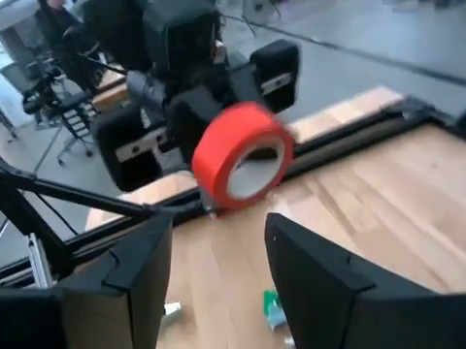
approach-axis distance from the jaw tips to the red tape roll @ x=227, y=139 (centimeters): 7.6
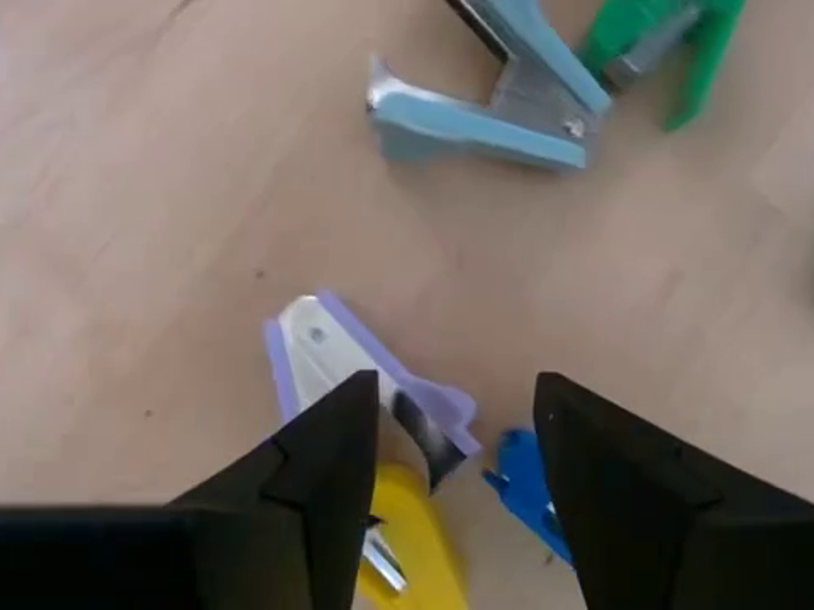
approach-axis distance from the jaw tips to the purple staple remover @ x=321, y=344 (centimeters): 2.3
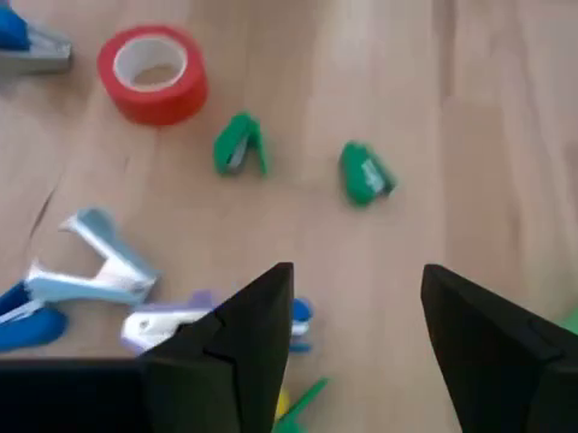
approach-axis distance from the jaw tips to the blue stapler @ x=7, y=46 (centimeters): 15.3
